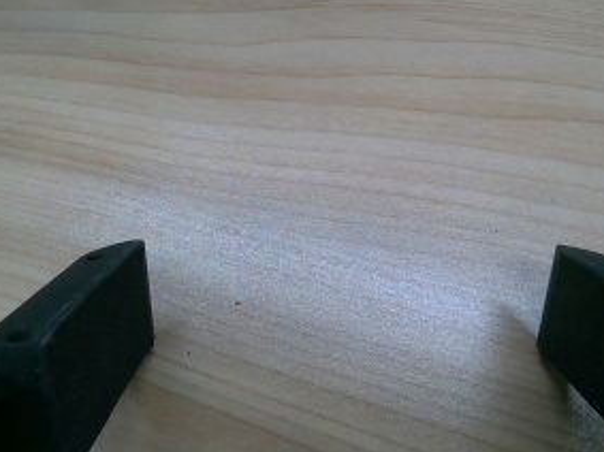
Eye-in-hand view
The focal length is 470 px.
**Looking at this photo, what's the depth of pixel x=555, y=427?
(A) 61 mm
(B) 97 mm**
B

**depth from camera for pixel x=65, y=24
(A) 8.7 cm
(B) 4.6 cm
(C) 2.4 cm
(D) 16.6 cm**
D

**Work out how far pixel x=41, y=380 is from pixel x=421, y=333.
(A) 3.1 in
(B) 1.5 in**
A

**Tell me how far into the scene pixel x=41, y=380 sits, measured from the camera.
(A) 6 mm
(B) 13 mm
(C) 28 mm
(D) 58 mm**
D

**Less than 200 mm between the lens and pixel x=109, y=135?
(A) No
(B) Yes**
B

